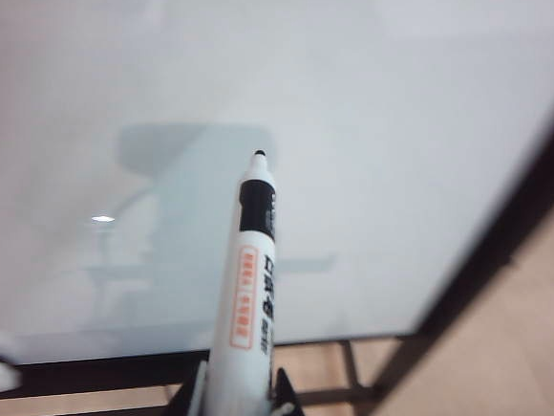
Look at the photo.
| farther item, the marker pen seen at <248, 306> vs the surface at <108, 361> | the surface at <108, 361> |
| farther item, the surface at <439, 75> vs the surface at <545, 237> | the surface at <545, 237> |
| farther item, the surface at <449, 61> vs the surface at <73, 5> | the surface at <449, 61> |
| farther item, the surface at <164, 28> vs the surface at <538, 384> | the surface at <538, 384> |
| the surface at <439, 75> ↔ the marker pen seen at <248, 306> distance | 16.3 cm |
